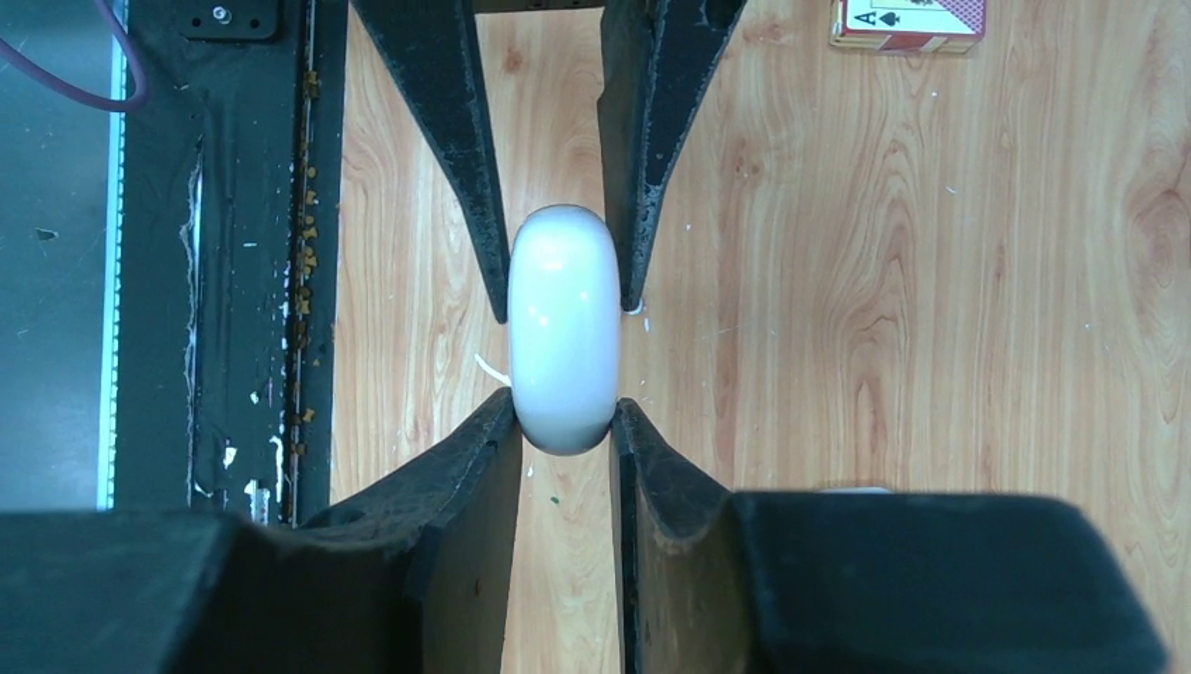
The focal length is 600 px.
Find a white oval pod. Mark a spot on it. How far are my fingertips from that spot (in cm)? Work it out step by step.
Where the fingertips would meet: at (565, 406), depth ≈ 14.9 cm
White oval pod: at (563, 280), depth ≈ 11.3 cm
Ahead = object depth - fingertip depth = 11.3 - 14.9 = -3.6 cm
Right of the fingertips ≈ 0.1 cm
Down from the fingertips ≈ -2.8 cm
Total distance = √(ahead² + right² + down²) = √((-3.6)² + 0.1² + (-2.8)²) = 4.6 cm
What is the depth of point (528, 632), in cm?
40.7
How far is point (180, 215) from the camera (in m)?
0.410
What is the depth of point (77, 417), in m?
0.415
